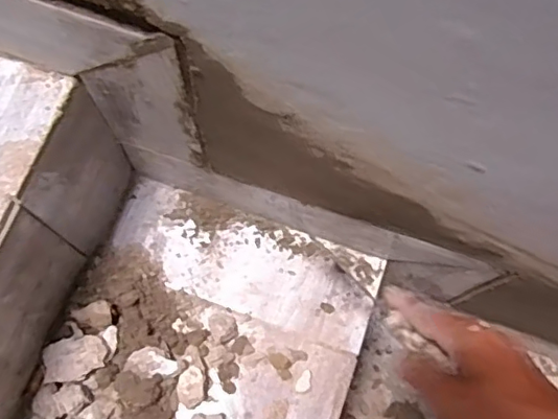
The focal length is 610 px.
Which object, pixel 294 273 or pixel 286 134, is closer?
pixel 286 134

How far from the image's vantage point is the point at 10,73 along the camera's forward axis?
16.20 inches

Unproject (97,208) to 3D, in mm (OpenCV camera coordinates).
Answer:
(-161, -1, 539)

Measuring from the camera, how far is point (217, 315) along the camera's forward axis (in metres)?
0.542

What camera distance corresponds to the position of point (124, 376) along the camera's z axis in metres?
0.511

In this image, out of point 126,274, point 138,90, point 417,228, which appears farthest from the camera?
point 126,274

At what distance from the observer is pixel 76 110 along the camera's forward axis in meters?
0.429

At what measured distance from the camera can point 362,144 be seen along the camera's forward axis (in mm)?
363

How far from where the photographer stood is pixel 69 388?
51.1cm

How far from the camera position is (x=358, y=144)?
1.197ft

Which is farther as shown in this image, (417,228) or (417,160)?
(417,228)

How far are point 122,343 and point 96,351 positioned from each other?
2.7 centimetres

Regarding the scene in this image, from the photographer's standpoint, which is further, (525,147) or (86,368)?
(86,368)

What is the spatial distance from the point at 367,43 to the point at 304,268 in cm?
33.1

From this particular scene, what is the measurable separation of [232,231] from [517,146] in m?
0.319

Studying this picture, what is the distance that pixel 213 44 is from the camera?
31.2 centimetres

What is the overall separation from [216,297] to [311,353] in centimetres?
10.0

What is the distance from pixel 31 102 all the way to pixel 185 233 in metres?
0.209

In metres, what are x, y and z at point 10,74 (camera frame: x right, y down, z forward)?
(-0.183, -0.092, 0.412)

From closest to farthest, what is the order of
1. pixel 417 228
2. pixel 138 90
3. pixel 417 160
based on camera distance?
pixel 417 160 < pixel 138 90 < pixel 417 228

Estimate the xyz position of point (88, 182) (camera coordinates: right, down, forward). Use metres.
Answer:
(-0.156, -0.022, 0.496)

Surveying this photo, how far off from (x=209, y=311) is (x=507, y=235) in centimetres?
26.6

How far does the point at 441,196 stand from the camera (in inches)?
15.67
